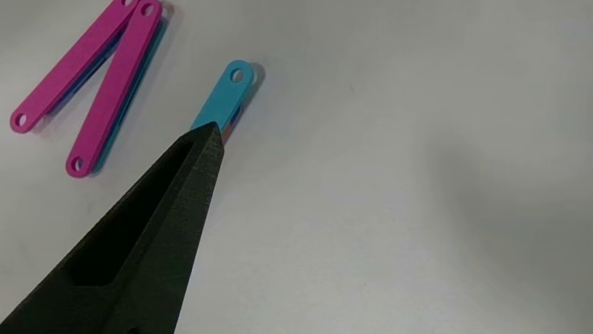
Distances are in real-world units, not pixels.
> What is the distance between the point at (413, 26) and the point at (306, 78), measured point to point?
2.8 in
> Of the point at (115, 294) and the point at (413, 26), which lies nearer to the camera?
The point at (115, 294)
> Does the gap between the lens and the point at (295, 188) exceed 27 in? Answer yes or no.
No
> Estimate the true distance between the point at (307, 102) and the point at (547, 253).
6.2 in
